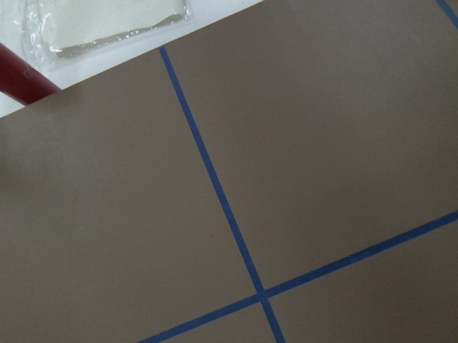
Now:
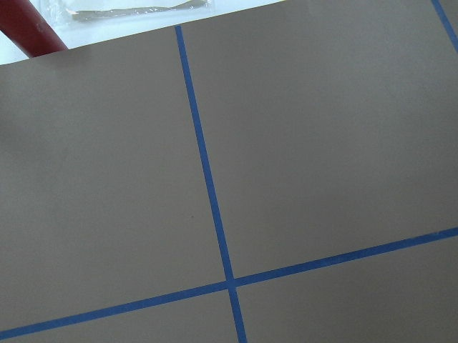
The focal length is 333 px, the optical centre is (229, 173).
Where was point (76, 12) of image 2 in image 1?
[59, 50]
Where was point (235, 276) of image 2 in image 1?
[265, 288]
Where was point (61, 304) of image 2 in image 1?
out of view
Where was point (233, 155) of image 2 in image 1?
[241, 166]
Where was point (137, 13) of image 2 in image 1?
[119, 39]
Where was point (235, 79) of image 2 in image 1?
[228, 90]
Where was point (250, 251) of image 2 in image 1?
[275, 260]
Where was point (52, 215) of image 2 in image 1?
[75, 258]
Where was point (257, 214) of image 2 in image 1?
[275, 222]
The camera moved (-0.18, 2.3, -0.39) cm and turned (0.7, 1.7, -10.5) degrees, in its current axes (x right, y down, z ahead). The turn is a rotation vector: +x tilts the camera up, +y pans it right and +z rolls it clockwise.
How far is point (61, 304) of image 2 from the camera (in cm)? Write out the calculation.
In image 1: out of view, so can't triangulate
Depth ~ 42.2 cm
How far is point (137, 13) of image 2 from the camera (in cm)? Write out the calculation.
In image 1: (119, 39)
Lens distortion: small
Without the rotation = (119, 39) rotated by (-0.7, -1.7, 10.5) degrees = (135, 24)
Shift in y = 24 - 13 = 11 px
Pixels from centre = 24 - 173 = -149 px
Depth = (focal length * move down - pixels from centre * move ahead) / shift = (333 * 2.3 - (-149) * (-0.39)) / 11 = (765.9 - 58.11) / 11 = 707.79 / 11 = 64.3 cm
